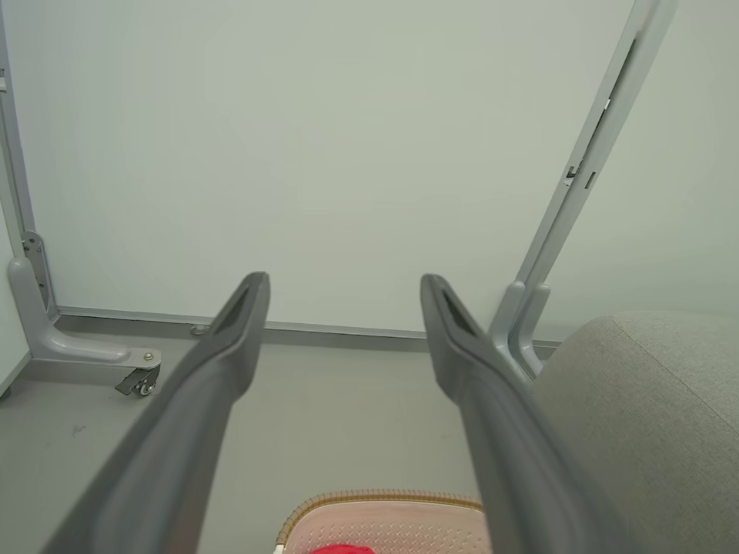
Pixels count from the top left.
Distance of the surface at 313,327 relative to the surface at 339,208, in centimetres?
27.9 centimetres
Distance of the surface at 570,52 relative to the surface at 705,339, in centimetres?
48.8 centimetres
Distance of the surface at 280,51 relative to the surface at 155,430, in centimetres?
61.4 centimetres
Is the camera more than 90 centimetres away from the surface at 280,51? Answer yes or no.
No
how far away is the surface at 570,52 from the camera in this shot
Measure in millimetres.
639 millimetres
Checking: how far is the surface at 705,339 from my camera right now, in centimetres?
55.2 centimetres
